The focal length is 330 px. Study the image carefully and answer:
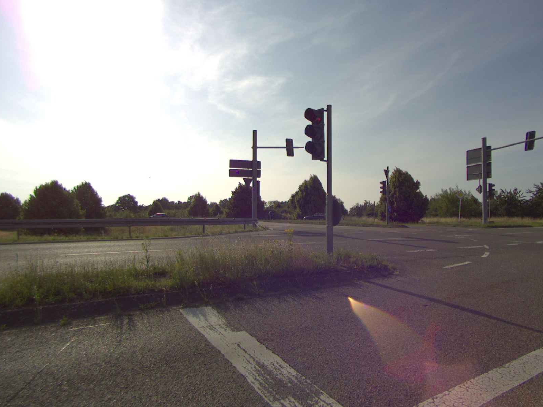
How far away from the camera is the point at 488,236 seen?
16735 mm

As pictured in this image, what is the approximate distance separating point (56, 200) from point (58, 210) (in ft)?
4.32

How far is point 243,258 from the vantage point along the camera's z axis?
6482 mm

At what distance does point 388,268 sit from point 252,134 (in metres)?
19.9

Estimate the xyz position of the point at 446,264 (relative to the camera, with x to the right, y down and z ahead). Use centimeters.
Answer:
(446, 150, 855)

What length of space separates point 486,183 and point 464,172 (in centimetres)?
262

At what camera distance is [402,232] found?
1848 centimetres

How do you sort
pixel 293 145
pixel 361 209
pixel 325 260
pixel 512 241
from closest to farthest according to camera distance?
1. pixel 325 260
2. pixel 512 241
3. pixel 293 145
4. pixel 361 209

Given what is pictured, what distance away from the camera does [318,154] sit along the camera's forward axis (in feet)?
25.3

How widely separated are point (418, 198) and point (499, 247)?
35527mm

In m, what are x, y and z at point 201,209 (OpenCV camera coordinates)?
(-16.09, 1.24, 76.19)

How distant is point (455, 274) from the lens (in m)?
7.27

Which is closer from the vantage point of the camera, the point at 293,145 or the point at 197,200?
the point at 293,145

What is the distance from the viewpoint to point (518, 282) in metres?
6.64

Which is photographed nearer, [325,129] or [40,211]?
[325,129]

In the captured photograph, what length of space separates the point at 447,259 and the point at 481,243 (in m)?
5.58

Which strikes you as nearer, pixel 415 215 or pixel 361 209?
pixel 415 215

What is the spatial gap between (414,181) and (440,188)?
2776 centimetres

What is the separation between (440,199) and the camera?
62542mm

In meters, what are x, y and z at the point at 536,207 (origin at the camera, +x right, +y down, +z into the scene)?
(50.85, 0.79, 64.29)

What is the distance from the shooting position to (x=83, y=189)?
5376cm

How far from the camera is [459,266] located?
821 cm

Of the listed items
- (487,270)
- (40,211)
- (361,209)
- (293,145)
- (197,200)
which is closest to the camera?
(487,270)
